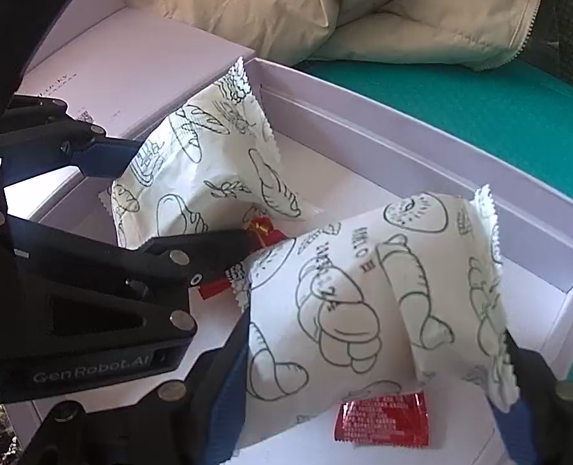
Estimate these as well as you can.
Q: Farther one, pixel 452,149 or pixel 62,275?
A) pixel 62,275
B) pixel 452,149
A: B
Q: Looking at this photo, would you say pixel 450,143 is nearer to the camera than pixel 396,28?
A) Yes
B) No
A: A
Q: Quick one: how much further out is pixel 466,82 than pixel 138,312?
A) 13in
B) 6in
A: B
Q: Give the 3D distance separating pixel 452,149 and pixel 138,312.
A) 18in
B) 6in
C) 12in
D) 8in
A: B
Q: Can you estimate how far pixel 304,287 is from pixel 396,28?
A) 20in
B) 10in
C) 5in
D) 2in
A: B
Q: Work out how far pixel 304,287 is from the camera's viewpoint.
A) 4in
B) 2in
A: A
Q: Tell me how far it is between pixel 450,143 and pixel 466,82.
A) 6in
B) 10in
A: A
